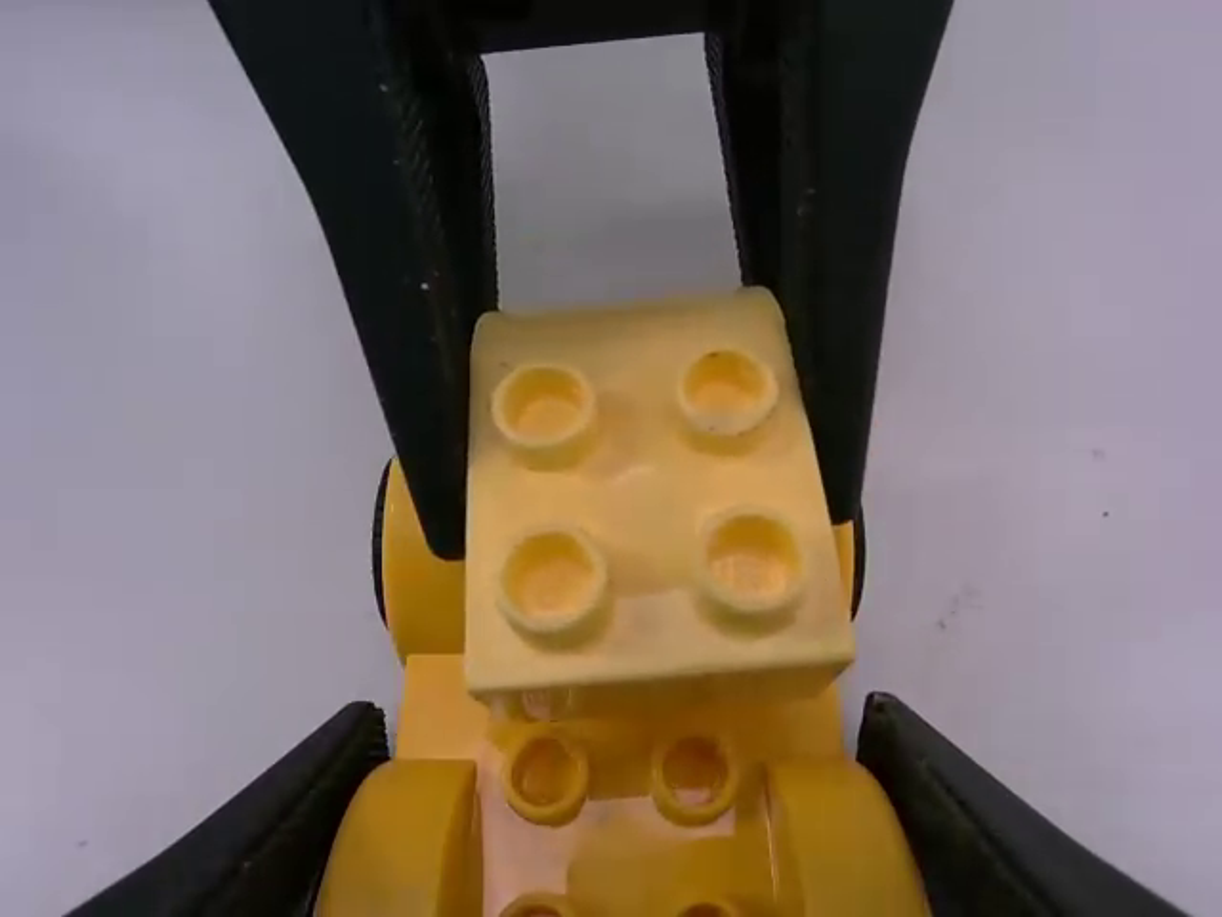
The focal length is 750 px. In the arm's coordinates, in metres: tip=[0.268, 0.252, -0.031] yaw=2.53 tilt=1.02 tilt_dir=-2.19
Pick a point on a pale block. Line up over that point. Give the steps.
Pale block: pixel (655, 505)
Where the gripper would land: (618, 741)
Offset right in the picture ~ 0.004 m
Offset up in the picture ~ 0.012 m
Picture right, in the arm's axes = (cos(yaw), sin(yaw)) = (cos(2.53), sin(2.53)) = (-0.819, 0.574)
Picture up, in the arm's axes = (-sin(yaw), cos(yaw)) = (-0.574, -0.819)
Move = offset right * picture right + offset up * picture up = 0.004 * (-0.819, 0.574) + 0.012 * (-0.574, -0.819) = (-0.010, -0.008) m
New position = tip + move = (0.268, 0.252) + (-0.010, -0.008) = (0.258, 0.244) m
Length of the move = sqrt((-0.010)**2 + (-0.008)**2) = 0.013 m
Lined up before the move (within 0.02 m)? 0.013 < 0.02, so yes
